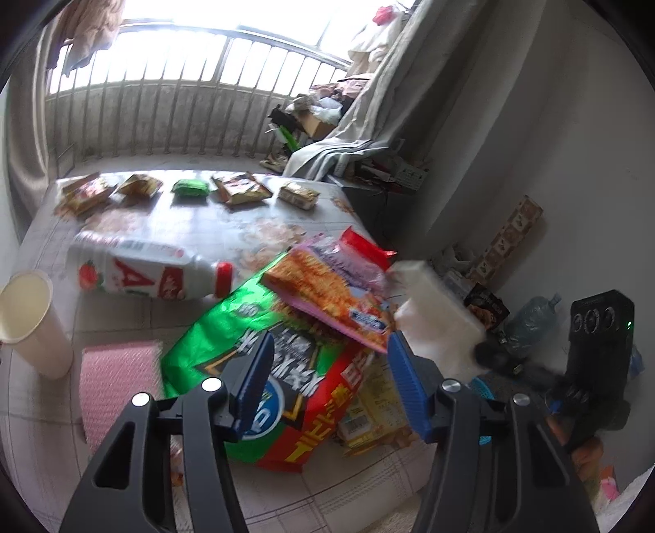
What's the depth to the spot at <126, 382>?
13.7 centimeters
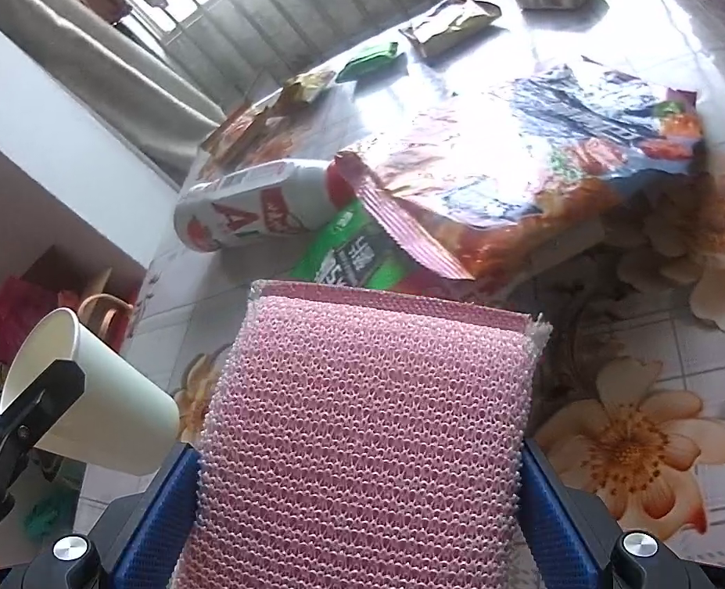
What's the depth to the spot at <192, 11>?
192.5 centimeters
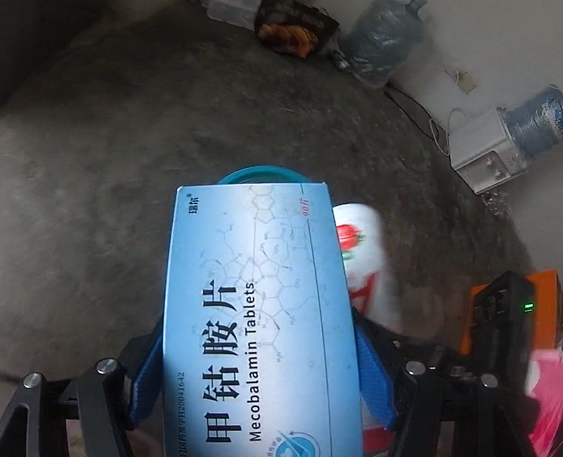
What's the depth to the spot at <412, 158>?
102.7 centimeters
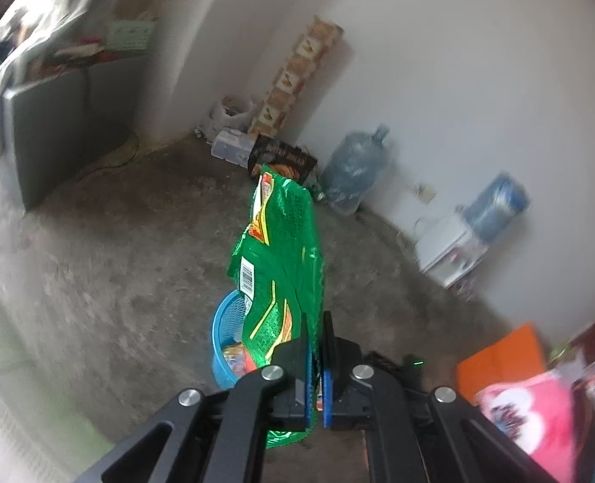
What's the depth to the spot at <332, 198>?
130.2 centimeters
